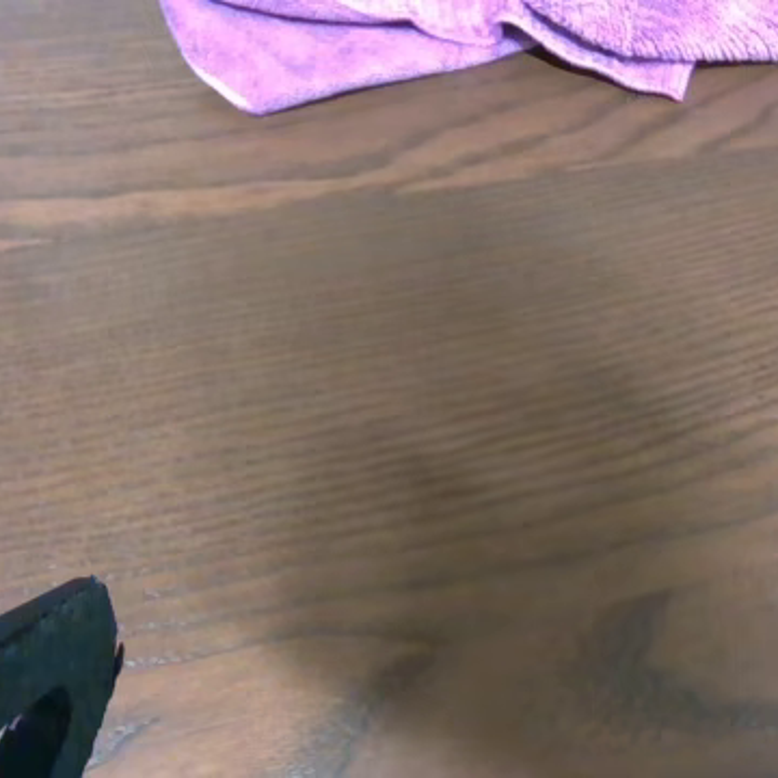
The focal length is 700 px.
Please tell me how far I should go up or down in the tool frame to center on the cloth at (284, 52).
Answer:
77 millimeters up.
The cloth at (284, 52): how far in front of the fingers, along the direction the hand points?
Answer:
255 millimeters.
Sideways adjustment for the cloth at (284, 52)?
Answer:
71 millimeters to the left.
